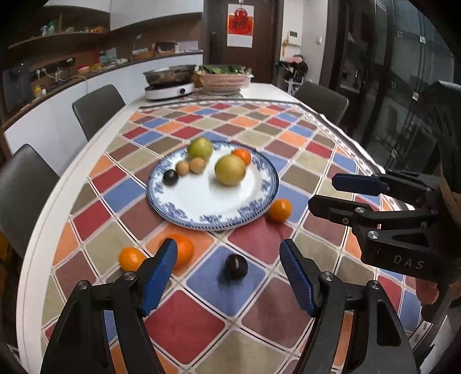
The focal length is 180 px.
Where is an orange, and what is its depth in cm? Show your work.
Location: (281, 209)
Opposite edges: (273, 202), (288, 217)
Size in pixels = √((288 - 273)² + (217 - 202)²) = 21 px
True size ≈ 2.9 cm
Depth = focal length · true size / size in pixels = 180 · 2.9 / 21 = 24.9 cm
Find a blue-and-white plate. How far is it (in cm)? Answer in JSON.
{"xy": [197, 203], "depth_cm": 26.2}
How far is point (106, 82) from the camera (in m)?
1.046
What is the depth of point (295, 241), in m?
0.222
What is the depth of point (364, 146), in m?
1.178
